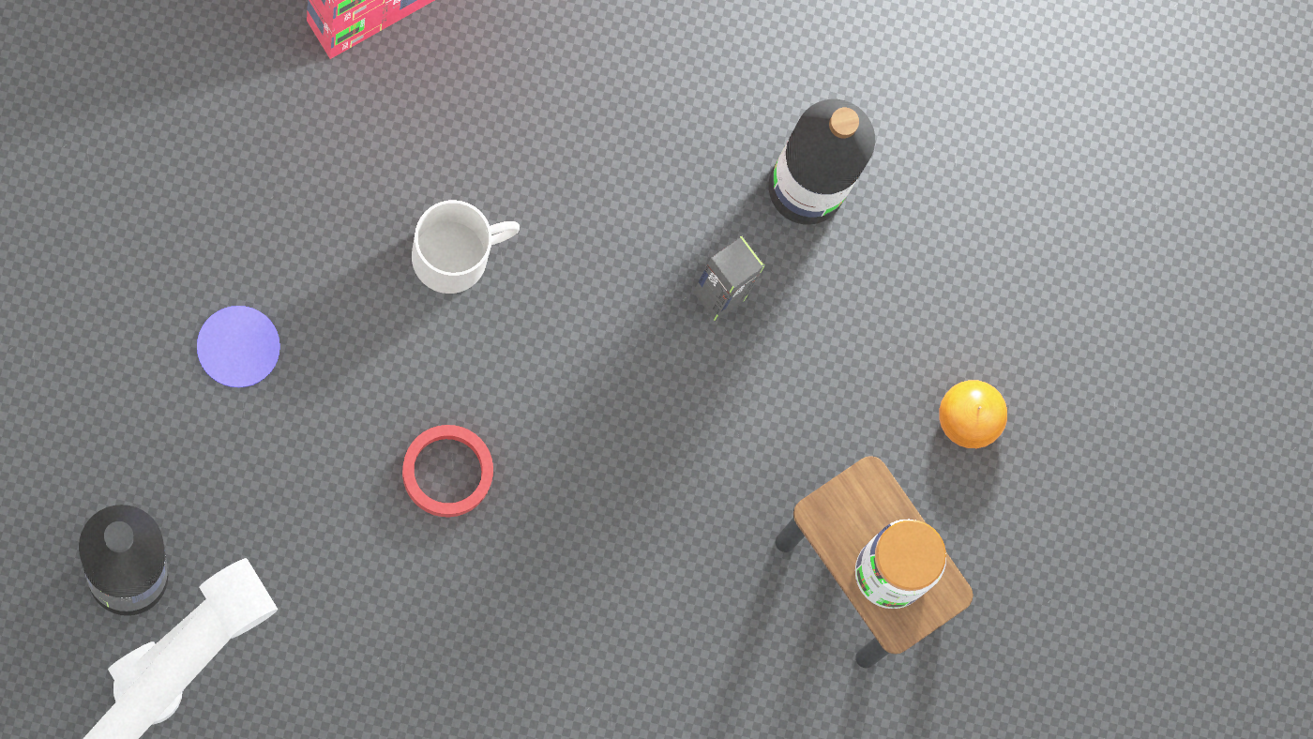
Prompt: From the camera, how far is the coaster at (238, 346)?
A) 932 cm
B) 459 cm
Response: B

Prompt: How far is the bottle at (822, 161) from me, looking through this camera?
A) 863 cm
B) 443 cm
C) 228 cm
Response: B

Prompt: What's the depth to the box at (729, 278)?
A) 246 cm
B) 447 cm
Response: B

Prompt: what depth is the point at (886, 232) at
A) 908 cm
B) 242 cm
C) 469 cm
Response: C

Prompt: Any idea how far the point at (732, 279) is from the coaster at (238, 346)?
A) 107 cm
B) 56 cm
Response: B

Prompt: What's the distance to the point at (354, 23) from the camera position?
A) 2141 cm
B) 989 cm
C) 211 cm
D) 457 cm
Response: D

